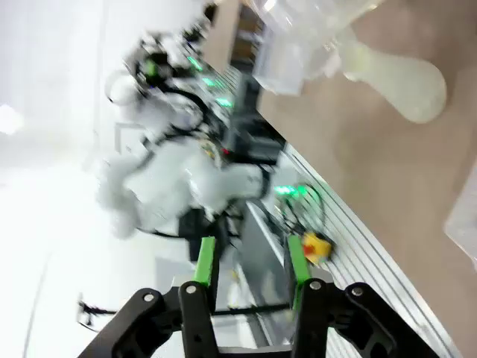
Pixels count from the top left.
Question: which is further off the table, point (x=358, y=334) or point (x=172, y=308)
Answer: Point (x=172, y=308)

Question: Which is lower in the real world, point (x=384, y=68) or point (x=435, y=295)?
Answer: Point (x=435, y=295)

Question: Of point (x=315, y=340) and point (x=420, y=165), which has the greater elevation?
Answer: Point (x=315, y=340)

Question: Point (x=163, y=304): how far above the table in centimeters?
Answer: ~38.8 cm

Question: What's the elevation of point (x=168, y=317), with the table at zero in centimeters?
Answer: ~38.7 cm

